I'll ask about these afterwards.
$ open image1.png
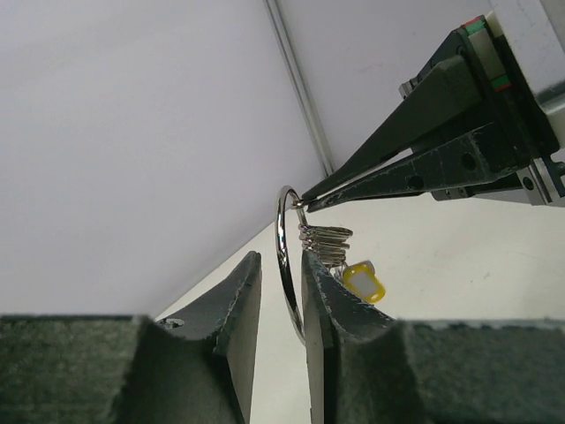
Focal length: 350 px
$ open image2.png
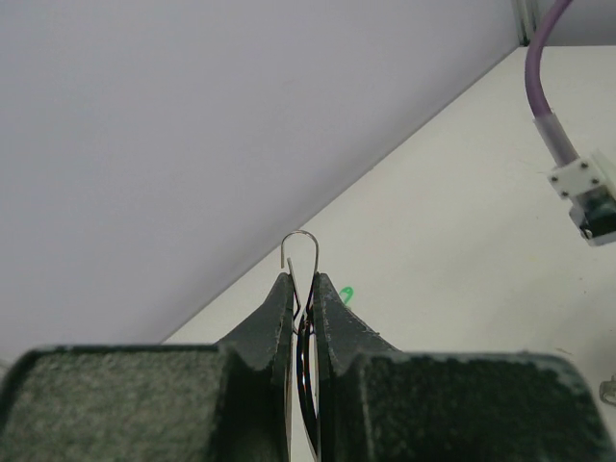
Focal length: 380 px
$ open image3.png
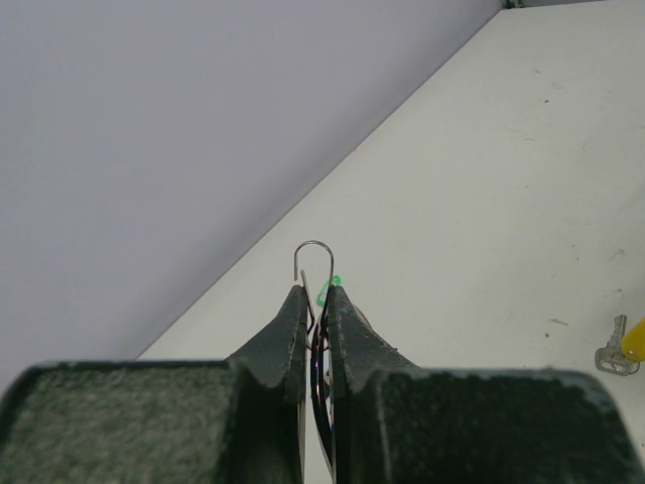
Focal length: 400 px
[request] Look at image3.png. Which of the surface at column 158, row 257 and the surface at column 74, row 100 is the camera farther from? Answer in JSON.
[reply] {"result": "surface at column 158, row 257"}
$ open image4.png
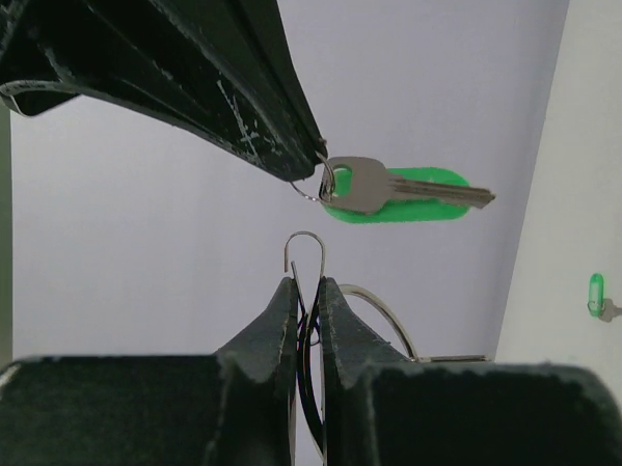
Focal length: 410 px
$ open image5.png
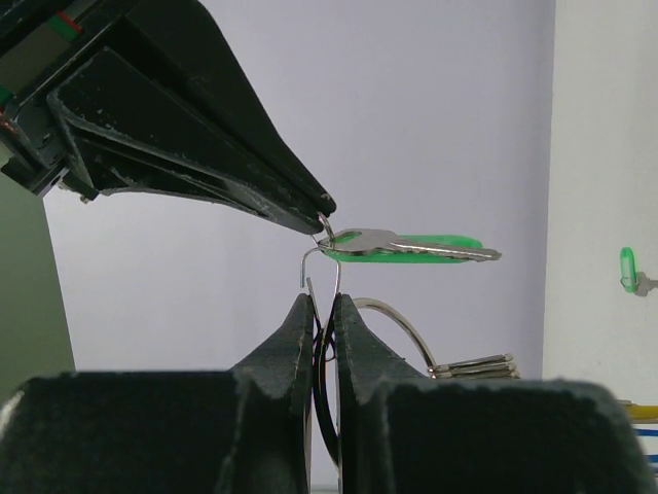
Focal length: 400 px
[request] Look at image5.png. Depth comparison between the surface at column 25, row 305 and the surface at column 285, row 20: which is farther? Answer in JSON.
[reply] {"result": "surface at column 25, row 305"}
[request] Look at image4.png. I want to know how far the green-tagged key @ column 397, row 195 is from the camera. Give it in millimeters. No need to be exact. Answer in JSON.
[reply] {"result_mm": 117}
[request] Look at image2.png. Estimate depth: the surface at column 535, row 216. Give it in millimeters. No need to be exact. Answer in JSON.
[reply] {"result_mm": 475}
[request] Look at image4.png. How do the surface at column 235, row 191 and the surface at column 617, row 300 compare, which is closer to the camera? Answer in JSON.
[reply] {"result": "surface at column 617, row 300"}
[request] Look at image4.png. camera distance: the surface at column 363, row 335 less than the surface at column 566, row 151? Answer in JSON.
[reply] {"result": true}
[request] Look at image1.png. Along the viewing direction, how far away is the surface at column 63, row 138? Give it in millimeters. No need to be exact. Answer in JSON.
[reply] {"result_mm": 626}
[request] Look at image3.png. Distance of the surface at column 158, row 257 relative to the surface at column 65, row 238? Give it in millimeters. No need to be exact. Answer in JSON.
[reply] {"result_mm": 139}
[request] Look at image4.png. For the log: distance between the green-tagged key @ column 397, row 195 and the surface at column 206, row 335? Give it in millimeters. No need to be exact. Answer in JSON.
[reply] {"result_mm": 728}
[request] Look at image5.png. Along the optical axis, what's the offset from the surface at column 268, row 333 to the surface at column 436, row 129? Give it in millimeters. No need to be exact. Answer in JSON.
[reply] {"result_mm": 555}
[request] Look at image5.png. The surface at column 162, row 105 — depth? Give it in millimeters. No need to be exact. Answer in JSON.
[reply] {"result_mm": 111}
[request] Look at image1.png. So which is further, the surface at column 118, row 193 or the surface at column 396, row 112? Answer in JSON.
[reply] {"result": "surface at column 118, row 193"}
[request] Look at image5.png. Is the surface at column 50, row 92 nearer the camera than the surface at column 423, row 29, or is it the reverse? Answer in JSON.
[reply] {"result": "surface at column 50, row 92"}
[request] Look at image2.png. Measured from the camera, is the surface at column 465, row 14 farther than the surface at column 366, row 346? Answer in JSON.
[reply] {"result": true}
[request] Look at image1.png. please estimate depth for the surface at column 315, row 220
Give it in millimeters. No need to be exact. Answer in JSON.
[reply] {"result_mm": 860}
